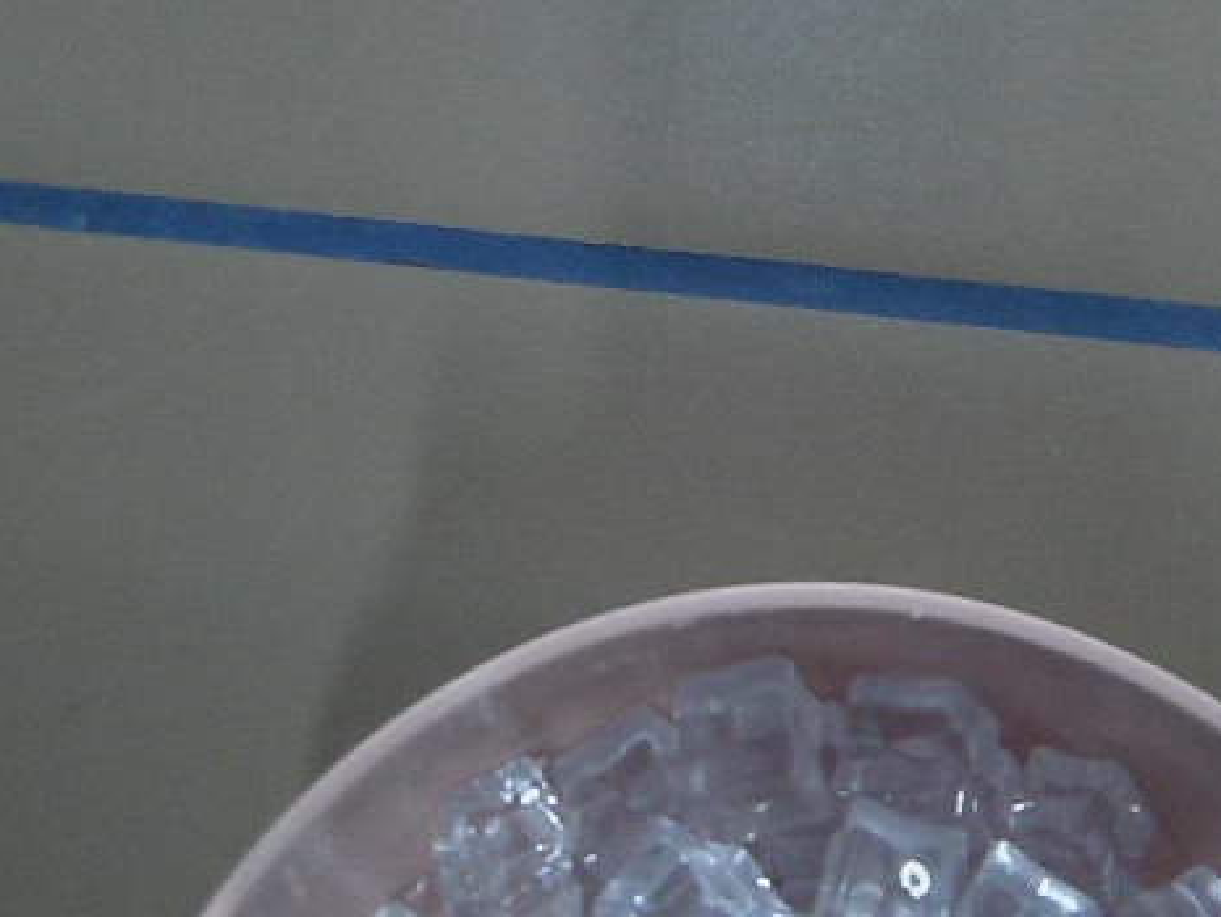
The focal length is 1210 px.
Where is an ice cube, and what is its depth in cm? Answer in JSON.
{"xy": [894, 865], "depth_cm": 20.1}
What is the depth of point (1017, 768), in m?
0.212
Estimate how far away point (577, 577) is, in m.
0.265
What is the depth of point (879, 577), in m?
0.263
